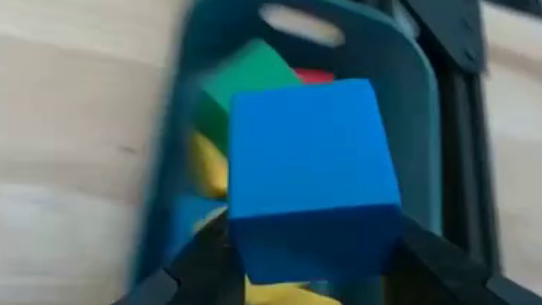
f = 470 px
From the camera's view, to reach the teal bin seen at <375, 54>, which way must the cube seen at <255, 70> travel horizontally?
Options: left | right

right

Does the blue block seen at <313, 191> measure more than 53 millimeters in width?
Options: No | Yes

No

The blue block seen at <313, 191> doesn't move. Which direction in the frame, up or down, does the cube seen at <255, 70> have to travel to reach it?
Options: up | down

down

